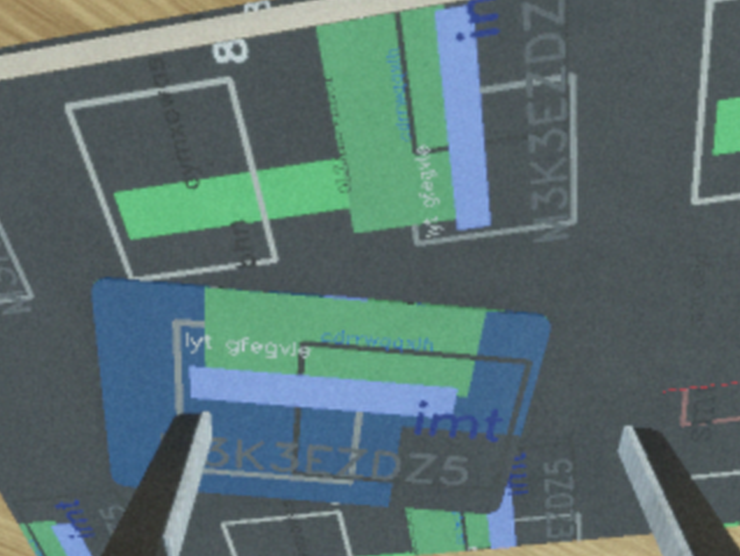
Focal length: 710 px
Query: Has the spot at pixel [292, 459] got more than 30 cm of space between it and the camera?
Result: No
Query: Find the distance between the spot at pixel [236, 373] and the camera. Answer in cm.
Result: 13.9 cm
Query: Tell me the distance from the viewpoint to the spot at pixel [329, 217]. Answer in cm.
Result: 12.3 cm
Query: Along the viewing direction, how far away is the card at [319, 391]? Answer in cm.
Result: 14.2 cm
